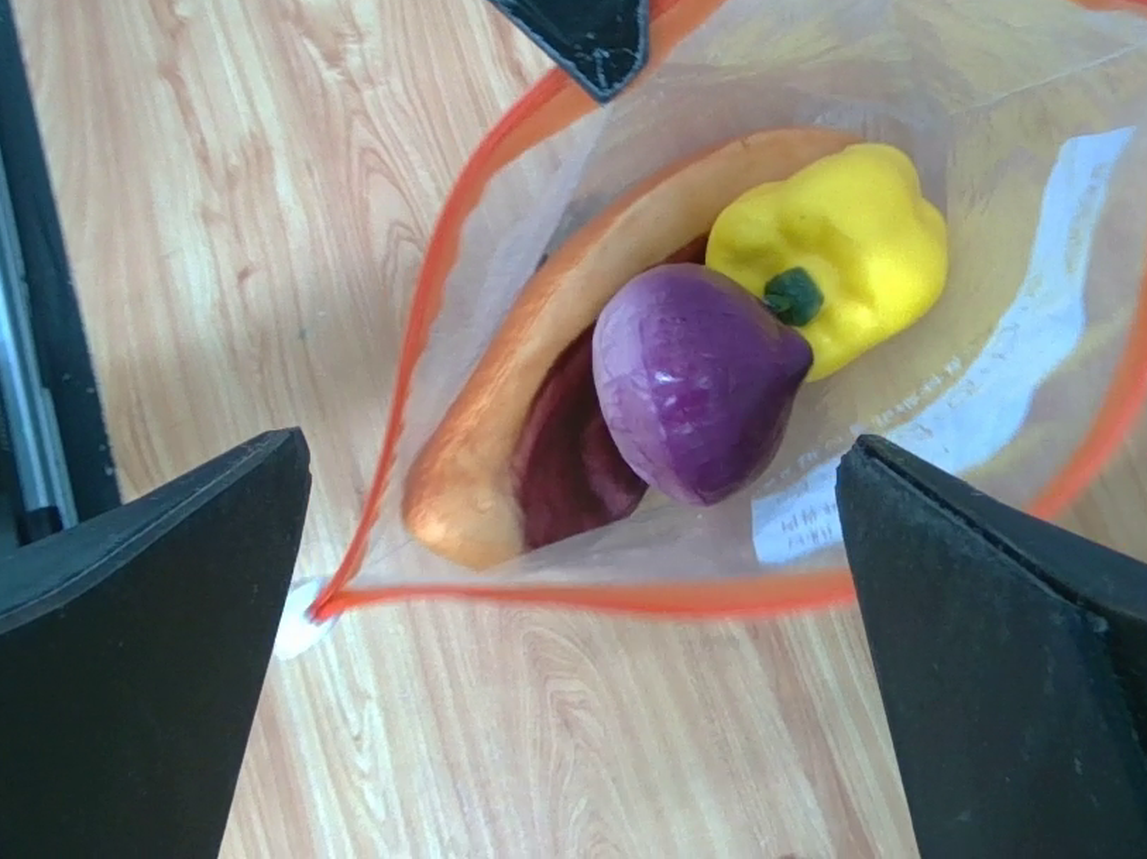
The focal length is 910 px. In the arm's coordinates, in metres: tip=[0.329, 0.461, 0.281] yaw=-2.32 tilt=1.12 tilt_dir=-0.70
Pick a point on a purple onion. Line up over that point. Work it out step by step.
Purple onion: at (696, 384)
Where the gripper would land: (620, 510)
Error right in the picture ≈ 0.025 m
Error up in the picture ≈ 0.033 m
Picture right, in the arm's axes = (cos(yaw), sin(yaw)) = (cos(-2.32), sin(-2.32)) = (-0.681, -0.732)
Picture up, in the arm's axes = (-sin(yaw), cos(yaw)) = (0.732, -0.681)
Move = error right × picture right + error up × picture up = 0.025 × (-0.681, -0.732) + 0.033 × (0.732, -0.681) = (0.007, -0.041) m
Target = tip + move = (0.329, 0.461) + (0.007, -0.041) = (0.336, 0.420) m
Distance to move = √(0.007² + (-0.041)²) = 0.042 m
Lined up already (within 0.02 m)? 0.042 ≥ 0.02, so no
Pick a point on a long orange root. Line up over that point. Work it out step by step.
Long orange root: at (517, 415)
Where the gripper would land: (620, 510)
Error right in the picture ≈ -0.032 m
Error up in the picture ≈ 0.030 m
Picture right, in the arm's axes = (cos(yaw), sin(yaw)) = (cos(-2.32), sin(-2.32)) = (-0.681, -0.732)
Picture up, in the arm's axes = (-sin(yaw), cos(yaw)) = (0.732, -0.681)
Move = error right × picture right + error up × picture up = -0.032 × (-0.681, -0.732) + 0.030 × (0.732, -0.681) = (0.044, 0.003) m
Target = tip + move = (0.329, 0.461) + (0.044, 0.003) = (0.373, 0.464) m
Distance to move = √(0.044² + 0.003²) = 0.044 m
Lined up already (within 0.02 m)? 0.044 ≥ 0.02, so no
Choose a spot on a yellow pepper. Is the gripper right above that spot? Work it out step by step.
Yellow pepper: at (845, 246)
Where the gripper would land: (620, 510)
Error right in the picture ≈ 0.076 m
Error up in the picture ≈ 0.083 m
Picture right, in the arm's axes = (cos(yaw), sin(yaw)) = (cos(-2.32), sin(-2.32)) = (-0.681, -0.732)
Picture up, in the arm's axes = (-sin(yaw), cos(yaw)) = (0.732, -0.681)
Move = error right × picture right + error up × picture up = 0.076 × (-0.681, -0.732) + 0.083 × (0.732, -0.681) = (0.009, -0.112) m
Target = tip + move = (0.329, 0.461) + (0.009, -0.112) = (0.338, 0.349) m
Distance to move = √(0.009² + (-0.112)²) = 0.112 m
Lined up (within 0.02 m)? 0.112 ≥ 0.02, so no
